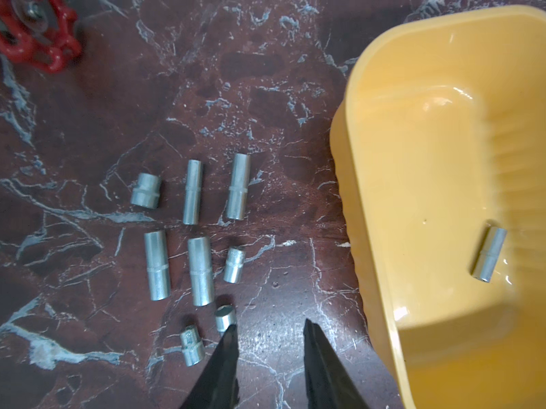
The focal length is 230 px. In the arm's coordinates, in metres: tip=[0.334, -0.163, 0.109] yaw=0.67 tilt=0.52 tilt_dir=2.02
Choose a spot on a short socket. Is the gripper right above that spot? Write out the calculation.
Short socket: at (146, 189)
Going straight down, the gripper lands at: (258, 273)
Gap right in the image ≈ -0.083 m
Gap up in the image ≈ 0.063 m
Image right, in the arm's axes = (cos(yaw), sin(yaw)) = (cos(0.67), sin(0.67)) = (0.784, 0.621)
Image up, in the arm's axes = (-sin(yaw), cos(yaw)) = (-0.621, 0.784)
Move = gap right · image right + gap up · image up = -0.083 · (0.784, 0.621) + 0.063 · (-0.621, 0.784) = (-0.104, -0.002) m
Goal = tip + move = (0.334, -0.163) + (-0.104, -0.002) = (0.230, -0.165) m
Length of the move = √((-0.104)² + (-0.002)²) = 0.104 m
Lined up (within 0.02 m)? 0.104 ≥ 0.02, so no
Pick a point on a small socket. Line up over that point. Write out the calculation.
Small socket: at (235, 259)
Going straight down, the gripper lands at: (258, 273)
Gap right in the image ≈ -0.019 m
Gap up in the image ≈ 0.013 m
Image right, in the arm's axes = (cos(yaw), sin(yaw)) = (cos(0.67), sin(0.67)) = (0.784, 0.621)
Image up, in the arm's axes = (-sin(yaw), cos(yaw)) = (-0.621, 0.784)
Move = gap right · image right + gap up · image up = -0.019 · (0.784, 0.621) + 0.013 · (-0.621, 0.784) = (-0.023, -0.002) m
Goal = tip + move = (0.334, -0.163) + (-0.023, -0.002) = (0.311, -0.165) m
Length of the move = √((-0.023)² + (-0.002)²) = 0.023 m
Already lined up (within 0.02 m)? 0.023 ≥ 0.02, so no
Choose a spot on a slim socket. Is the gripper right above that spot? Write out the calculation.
Slim socket: at (201, 273)
Going straight down, the gripper lands at: (258, 273)
Gap right in the image ≈ -0.044 m
Gap up in the image ≈ 0.004 m
Image right, in the arm's axes = (cos(yaw), sin(yaw)) = (cos(0.67), sin(0.67)) = (0.784, 0.621)
Image up, in the arm's axes = (-sin(yaw), cos(yaw)) = (-0.621, 0.784)
Move = gap right · image right + gap up · image up = -0.044 · (0.784, 0.621) + 0.004 · (-0.621, 0.784) = (-0.037, -0.024) m
Goal = tip + move = (0.334, -0.163) + (-0.037, -0.024) = (0.297, -0.187) m
Length of the move = √((-0.037)² + (-0.024)²) = 0.044 m
Lined up (within 0.02 m)? 0.044 ≥ 0.02, so no
